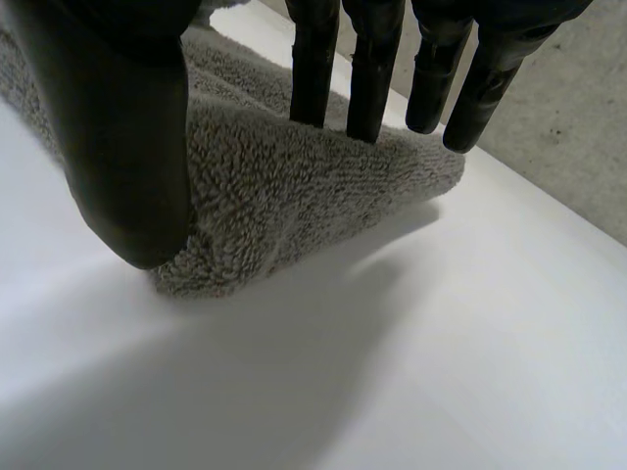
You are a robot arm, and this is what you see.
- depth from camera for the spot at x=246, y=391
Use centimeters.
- 20.3 centimeters
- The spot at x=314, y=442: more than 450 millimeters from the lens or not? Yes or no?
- No
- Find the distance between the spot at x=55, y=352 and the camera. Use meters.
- 0.182 meters
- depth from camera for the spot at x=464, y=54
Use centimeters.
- 60.7 centimeters
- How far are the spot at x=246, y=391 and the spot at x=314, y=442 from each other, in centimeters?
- 4.4 centimeters
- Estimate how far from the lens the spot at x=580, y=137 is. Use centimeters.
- 54.0 centimeters
